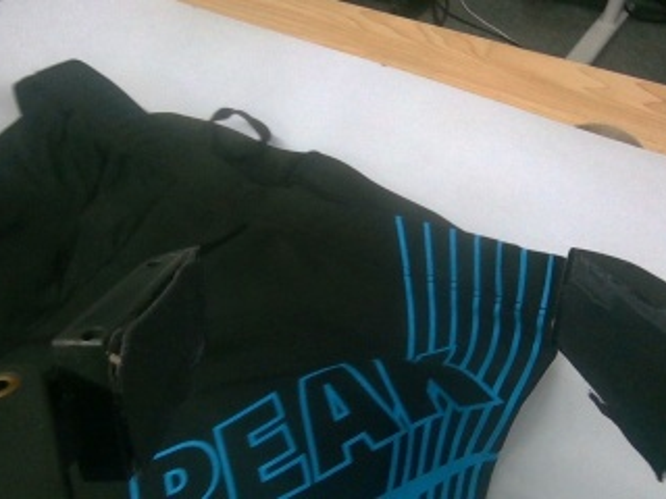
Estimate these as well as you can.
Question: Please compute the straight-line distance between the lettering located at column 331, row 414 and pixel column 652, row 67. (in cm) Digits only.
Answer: 150.1

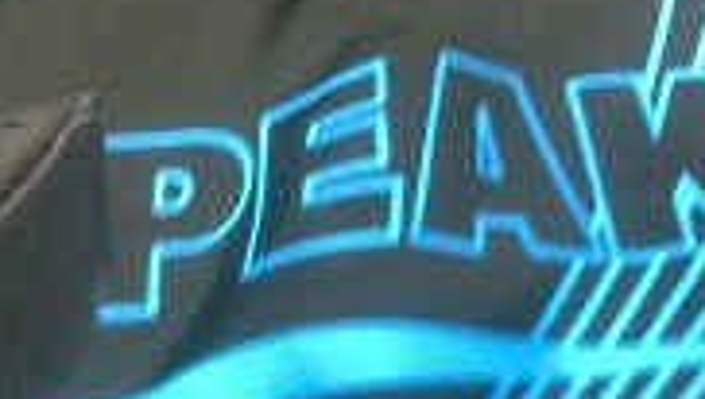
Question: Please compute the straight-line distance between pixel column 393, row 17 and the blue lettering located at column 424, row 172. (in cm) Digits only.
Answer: 4.0

